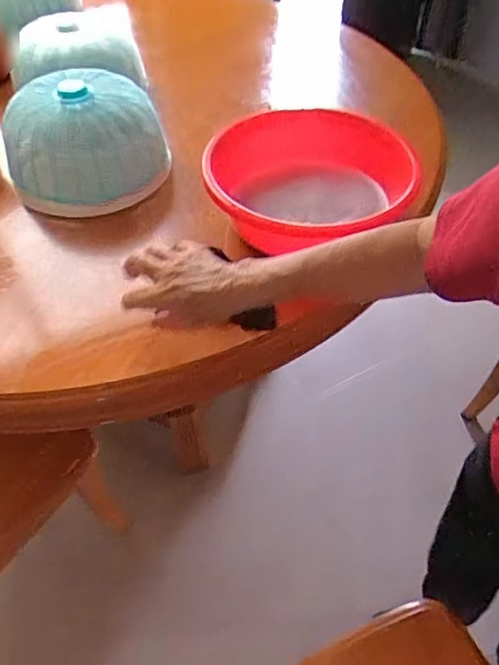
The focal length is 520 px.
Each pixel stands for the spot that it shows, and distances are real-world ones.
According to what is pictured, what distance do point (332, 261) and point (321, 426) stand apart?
110.0 cm

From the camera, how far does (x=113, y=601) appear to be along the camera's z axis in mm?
1402

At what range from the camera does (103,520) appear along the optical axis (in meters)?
1.375

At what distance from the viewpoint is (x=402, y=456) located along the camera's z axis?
1.517 metres

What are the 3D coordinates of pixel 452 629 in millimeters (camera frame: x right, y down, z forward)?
(277, 407, 709)

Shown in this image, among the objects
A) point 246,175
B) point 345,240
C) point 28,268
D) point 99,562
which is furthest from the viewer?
point 99,562

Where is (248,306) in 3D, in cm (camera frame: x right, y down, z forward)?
(-0.1, -2.5, 48.5)

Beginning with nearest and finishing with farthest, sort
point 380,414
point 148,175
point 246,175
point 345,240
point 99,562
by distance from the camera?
1. point 345,240
2. point 246,175
3. point 148,175
4. point 99,562
5. point 380,414

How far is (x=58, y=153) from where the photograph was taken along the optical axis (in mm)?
766

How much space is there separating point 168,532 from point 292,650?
50.6 cm

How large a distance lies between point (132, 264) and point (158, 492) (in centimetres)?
109.4

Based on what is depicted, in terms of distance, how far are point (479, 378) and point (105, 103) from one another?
49.46 inches

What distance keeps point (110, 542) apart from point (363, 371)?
0.841 meters

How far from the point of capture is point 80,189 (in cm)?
84.4

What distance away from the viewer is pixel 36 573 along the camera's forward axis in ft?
4.170

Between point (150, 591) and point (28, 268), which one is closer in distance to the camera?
point (28, 268)

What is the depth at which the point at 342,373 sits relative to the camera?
149.1cm

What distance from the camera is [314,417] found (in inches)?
59.43

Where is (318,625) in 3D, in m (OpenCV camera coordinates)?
(0.202, 0.856, 1.516)

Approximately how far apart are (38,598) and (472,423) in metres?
1.169

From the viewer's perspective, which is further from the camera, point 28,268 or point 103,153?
point 103,153

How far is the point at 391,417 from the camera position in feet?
5.000

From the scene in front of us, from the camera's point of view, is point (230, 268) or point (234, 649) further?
point (234, 649)
